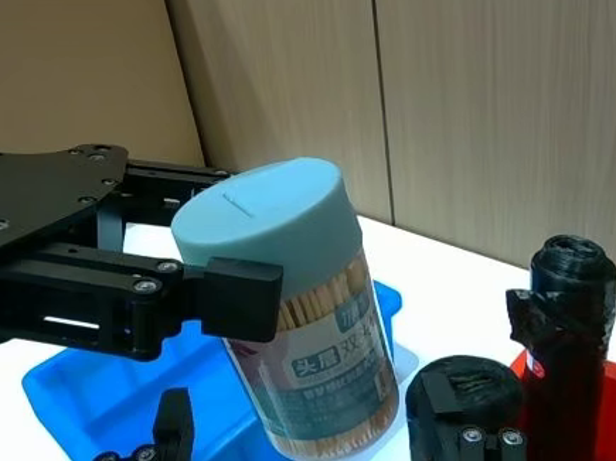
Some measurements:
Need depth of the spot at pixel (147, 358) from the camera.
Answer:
0.124 meters
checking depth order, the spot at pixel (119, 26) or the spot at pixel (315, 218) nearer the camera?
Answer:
the spot at pixel (315, 218)
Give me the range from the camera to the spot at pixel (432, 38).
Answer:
0.525 meters
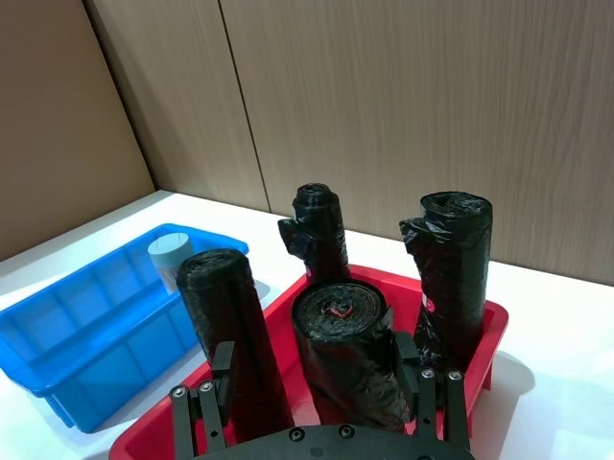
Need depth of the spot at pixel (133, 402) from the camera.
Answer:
0.356 meters
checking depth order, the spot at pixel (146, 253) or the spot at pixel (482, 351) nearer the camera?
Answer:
the spot at pixel (482, 351)
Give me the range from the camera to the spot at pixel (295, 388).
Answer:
0.335 meters
